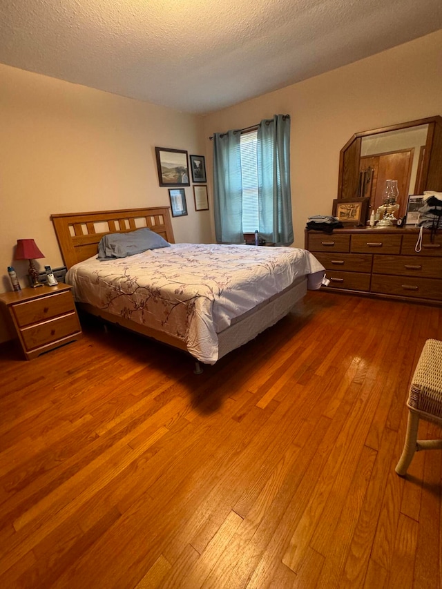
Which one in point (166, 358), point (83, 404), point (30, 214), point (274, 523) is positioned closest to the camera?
point (274, 523)

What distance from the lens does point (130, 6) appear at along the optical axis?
1.73 metres

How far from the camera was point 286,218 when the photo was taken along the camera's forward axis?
3551 mm

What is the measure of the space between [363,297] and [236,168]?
2527 mm

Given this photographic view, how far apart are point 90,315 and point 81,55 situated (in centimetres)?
236

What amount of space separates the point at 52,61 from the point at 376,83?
3087 millimetres

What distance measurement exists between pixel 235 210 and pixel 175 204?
911mm

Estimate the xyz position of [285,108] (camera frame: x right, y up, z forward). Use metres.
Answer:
(0.81, 2.34, 3.27)

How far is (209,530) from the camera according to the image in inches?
38.9

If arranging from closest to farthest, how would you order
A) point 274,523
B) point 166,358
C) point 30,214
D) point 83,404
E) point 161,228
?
point 274,523 → point 83,404 → point 166,358 → point 30,214 → point 161,228

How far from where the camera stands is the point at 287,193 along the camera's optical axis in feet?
11.4

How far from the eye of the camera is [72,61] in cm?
228

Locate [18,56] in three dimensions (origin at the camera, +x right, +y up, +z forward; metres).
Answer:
(-1.67, 1.97, 2.16)

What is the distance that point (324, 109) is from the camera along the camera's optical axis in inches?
119

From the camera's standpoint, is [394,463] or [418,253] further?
[418,253]

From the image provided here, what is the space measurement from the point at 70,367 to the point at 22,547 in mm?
1272

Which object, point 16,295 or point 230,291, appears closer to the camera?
point 230,291

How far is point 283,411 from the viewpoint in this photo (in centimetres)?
151

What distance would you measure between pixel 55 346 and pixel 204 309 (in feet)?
5.57

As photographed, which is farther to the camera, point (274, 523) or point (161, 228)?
point (161, 228)

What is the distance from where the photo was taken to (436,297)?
2.55m

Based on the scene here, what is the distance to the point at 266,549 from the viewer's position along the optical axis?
92 centimetres

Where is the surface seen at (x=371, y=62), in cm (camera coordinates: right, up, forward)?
(153, 236, 265)
